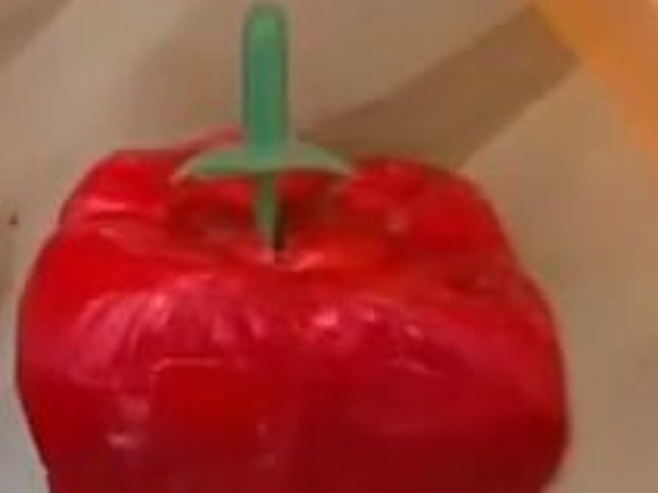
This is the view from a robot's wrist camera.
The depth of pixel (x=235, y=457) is 100 millimeters.
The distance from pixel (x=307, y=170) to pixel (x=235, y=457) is 35 millimeters.
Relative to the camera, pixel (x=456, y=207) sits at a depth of 120 millimeters.
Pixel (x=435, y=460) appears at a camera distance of 104 millimeters.
